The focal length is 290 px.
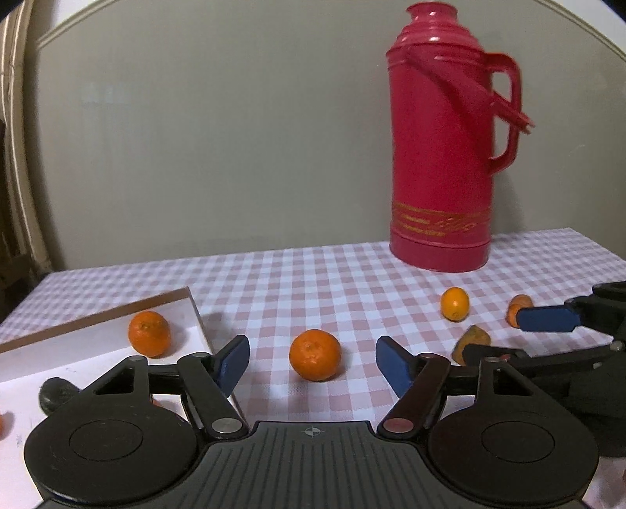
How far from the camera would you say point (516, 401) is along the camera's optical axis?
0.197 feet

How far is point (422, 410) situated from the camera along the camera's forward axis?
0.067 m

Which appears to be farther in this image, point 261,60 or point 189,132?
point 189,132

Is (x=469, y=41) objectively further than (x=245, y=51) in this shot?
No

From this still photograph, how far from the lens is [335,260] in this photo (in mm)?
404

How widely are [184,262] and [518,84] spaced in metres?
0.530

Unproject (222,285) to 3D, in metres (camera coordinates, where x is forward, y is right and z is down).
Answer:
(0.363, -0.115, 0.020)

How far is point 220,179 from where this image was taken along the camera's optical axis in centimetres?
44.1

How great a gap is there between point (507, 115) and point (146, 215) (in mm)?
555

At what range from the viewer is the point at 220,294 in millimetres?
342

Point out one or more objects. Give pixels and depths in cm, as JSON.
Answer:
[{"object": "round mandarin", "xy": [315, 354], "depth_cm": 20.1}, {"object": "tall red thermos flask", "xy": [442, 157], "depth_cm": 29.9}]

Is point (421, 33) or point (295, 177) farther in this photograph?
point (295, 177)

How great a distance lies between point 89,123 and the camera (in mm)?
373

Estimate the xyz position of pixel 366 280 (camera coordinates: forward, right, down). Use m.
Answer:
(0.349, 0.064, 0.013)

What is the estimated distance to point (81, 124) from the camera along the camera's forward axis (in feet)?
1.218

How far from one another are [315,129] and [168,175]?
25.4cm

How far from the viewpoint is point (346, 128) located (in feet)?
1.351

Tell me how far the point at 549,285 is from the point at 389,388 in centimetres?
28.0
